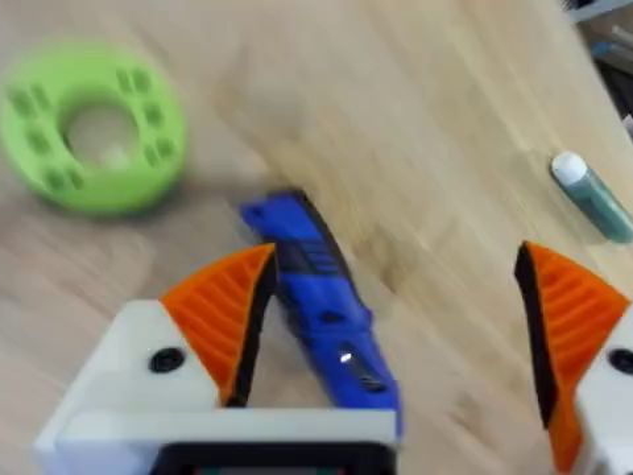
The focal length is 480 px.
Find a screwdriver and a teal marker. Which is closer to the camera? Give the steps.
Screwdriver: at (321, 310), depth ≈ 32.3 cm
Teal marker: at (594, 198), depth ≈ 47.6 cm
Compare the depths: 32.3 < 47.6
Closer: screwdriver
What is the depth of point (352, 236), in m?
0.371
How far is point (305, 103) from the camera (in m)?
0.340
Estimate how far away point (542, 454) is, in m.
0.501
